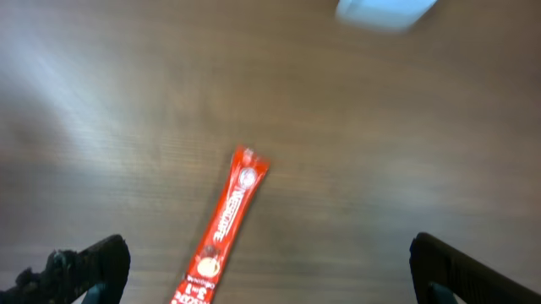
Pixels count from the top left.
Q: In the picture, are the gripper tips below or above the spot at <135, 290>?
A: In the picture, the gripper tips are above the spot at <135, 290>.
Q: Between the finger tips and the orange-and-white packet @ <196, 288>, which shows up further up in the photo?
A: The finger tips are further up in the photo.
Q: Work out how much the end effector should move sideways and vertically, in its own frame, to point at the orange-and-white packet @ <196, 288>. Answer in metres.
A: Shift 0.063 m left and 0.135 m down.
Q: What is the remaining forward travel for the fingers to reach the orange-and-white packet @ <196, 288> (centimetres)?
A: Still 8.7 cm.
